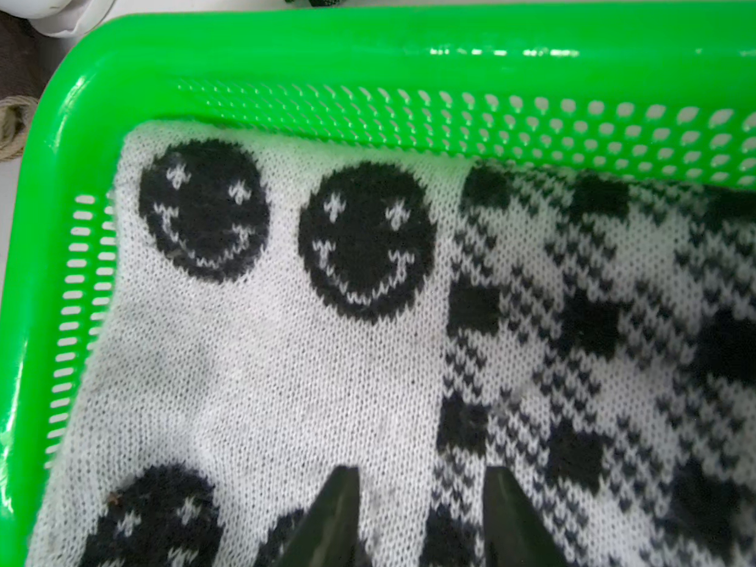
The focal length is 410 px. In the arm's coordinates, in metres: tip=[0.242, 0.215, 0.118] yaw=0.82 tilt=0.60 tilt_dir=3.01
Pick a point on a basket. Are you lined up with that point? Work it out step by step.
Basket: pixel (457, 37)
Spot straight below the gripper: (470, 409)
Gap right in the picture ≈ 0.003 m
Gap up in the picture ≈ 0.110 m
Picture right, in the arm's axes = (cos(yaw), sin(yaw)) = (cos(0.82), sin(0.82)) = (0.682, 0.731)
Picture up, in the arm's axes = (-sin(yaw), cos(yaw)) = (-0.731, 0.682)
Move = gap right * picture right + gap up * picture up = 0.003 * (0.682, 0.731) + 0.110 * (-0.731, 0.682) = (-0.078, 0.077) m
Goal = tip + move = (0.242, 0.215) + (-0.078, 0.077) = (0.164, 0.292) m
Length of the move = sqrt((-0.078)^2 + 0.077^2) = 0.110 m
Lined up (within 0.02 m)? 0.110 >= 0.02, so no
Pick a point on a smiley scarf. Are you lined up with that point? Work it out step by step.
Smiley scarf: pixel (266, 365)
Spot straight below the gripper: (470, 409)
Gap right in the picture ≈ -0.088 m
Gap up in the picture ≈ 0.008 m
Picture right, in the arm's axes = (cos(yaw), sin(yaw)) = (cos(0.82), sin(0.82)) = (0.682, 0.731)
Picture up, in the arm's axes = (-sin(yaw), cos(yaw)) = (-0.731, 0.682)
Move = gap right * picture right + gap up * picture up = -0.088 * (0.682, 0.731) + 0.008 * (-0.731, 0.682) = (-0.066, -0.059) m
Goal = tip + move = (0.242, 0.215) + (-0.066, -0.059) = (0.176, 0.156) m
Length of the move = sqrt((-0.066)^2 + (-0.059)^2) = 0.089 m
Lined up (within 0.02 m)? 0.089 >= 0.02, so no
